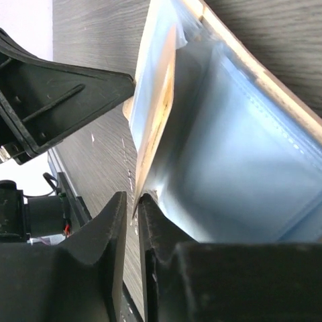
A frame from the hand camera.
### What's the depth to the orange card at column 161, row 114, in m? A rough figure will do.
0.13 metres

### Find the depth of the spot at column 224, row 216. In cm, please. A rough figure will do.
12 centimetres

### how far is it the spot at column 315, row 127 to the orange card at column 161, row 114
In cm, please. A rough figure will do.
6 centimetres

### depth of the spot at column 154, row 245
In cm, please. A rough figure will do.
8 centimetres

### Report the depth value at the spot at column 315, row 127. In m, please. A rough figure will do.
0.08 metres

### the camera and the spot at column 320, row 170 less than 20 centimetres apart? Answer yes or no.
yes

